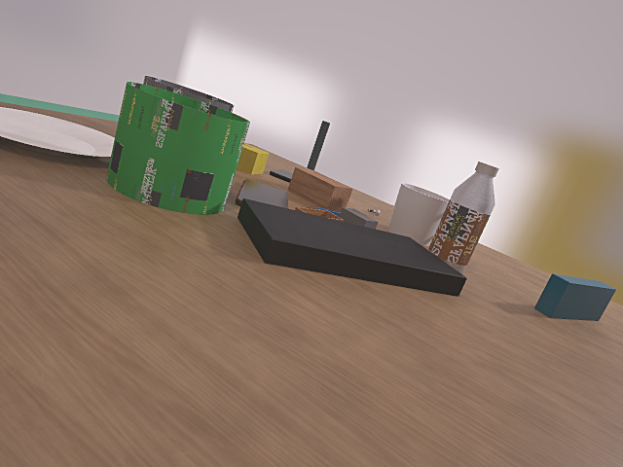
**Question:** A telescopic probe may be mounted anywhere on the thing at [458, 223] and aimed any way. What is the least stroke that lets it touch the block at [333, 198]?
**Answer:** 6.9 in

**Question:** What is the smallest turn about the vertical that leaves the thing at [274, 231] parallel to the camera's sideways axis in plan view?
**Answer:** 21°

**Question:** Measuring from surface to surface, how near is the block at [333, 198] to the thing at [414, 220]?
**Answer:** 3.0 in

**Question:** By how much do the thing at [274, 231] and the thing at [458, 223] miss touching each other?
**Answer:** 1.4 in

